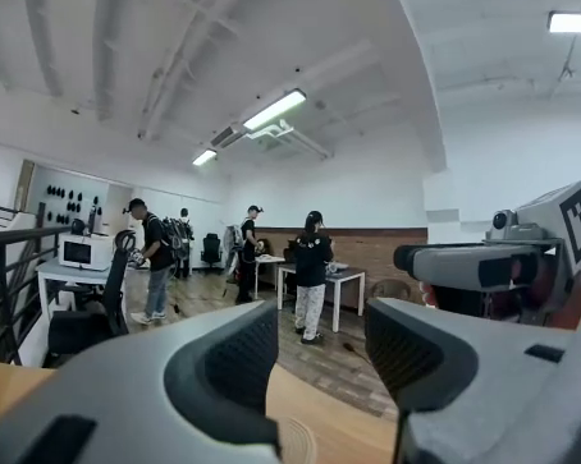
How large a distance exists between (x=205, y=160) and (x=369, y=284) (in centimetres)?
431.8

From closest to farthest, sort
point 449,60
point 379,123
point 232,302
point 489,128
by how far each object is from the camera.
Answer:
point 449,60 < point 489,128 < point 379,123 < point 232,302

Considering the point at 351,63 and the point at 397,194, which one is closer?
the point at 351,63

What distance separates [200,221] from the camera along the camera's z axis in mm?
5521

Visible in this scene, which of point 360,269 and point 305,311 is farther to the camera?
point 360,269

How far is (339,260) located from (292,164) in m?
2.311

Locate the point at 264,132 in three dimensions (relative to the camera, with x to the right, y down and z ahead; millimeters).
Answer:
(-436, -1518, 2746)

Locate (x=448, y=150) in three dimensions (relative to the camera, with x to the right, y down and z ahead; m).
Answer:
(2.114, -1.073, 1.937)

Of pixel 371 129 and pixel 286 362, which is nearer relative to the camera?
pixel 286 362

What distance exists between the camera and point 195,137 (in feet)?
13.901

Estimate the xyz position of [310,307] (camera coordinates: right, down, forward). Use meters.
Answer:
(0.206, 0.848, 2.119)

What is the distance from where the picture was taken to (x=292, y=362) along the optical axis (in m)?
1.794

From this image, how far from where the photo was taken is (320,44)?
1604 millimetres

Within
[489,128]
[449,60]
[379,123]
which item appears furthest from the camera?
[379,123]

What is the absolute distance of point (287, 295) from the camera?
3.735m

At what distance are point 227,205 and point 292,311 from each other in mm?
4173

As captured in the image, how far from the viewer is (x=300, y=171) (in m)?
3.929

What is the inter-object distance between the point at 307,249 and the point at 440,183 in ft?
6.078

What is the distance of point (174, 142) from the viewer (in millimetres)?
4544

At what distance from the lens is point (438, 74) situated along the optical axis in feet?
4.913

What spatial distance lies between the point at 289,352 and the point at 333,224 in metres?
2.140

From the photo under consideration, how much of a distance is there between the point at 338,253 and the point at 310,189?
54.05 inches

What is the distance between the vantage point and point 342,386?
4.606 ft
